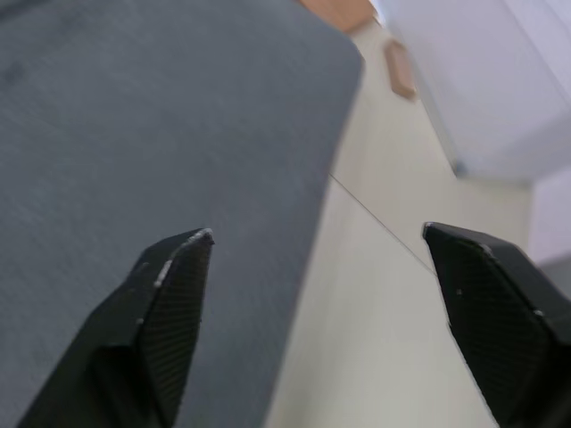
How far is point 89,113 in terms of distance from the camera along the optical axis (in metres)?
0.185

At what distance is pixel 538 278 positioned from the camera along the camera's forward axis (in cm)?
6.5

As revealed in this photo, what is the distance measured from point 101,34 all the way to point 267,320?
0.629ft

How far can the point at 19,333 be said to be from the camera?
0.130 metres

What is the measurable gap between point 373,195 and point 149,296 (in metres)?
0.283

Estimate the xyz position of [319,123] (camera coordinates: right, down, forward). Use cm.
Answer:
(2.7, -7.0, 28.5)

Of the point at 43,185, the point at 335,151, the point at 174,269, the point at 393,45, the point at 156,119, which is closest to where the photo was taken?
the point at 174,269

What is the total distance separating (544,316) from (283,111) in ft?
0.753

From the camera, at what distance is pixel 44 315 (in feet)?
0.448

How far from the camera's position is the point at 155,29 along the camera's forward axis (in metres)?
0.231

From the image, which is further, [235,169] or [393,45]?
[393,45]

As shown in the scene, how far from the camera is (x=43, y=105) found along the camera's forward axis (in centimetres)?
17.3

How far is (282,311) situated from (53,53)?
185 mm

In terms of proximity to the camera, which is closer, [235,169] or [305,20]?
[235,169]

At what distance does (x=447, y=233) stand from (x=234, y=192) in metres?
0.145

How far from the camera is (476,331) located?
76mm

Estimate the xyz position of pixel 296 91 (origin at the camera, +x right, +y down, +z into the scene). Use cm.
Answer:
(0.8, -9.4, 27.9)

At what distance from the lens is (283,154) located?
24.8 centimetres

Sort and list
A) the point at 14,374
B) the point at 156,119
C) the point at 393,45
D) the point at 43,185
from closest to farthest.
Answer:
the point at 14,374 → the point at 43,185 → the point at 156,119 → the point at 393,45

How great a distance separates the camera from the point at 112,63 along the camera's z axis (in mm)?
204

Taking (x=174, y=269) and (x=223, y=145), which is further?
(x=223, y=145)

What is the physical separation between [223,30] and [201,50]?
3.4 cm

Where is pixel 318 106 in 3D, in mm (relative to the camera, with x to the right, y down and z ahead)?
(26, -85, 290)
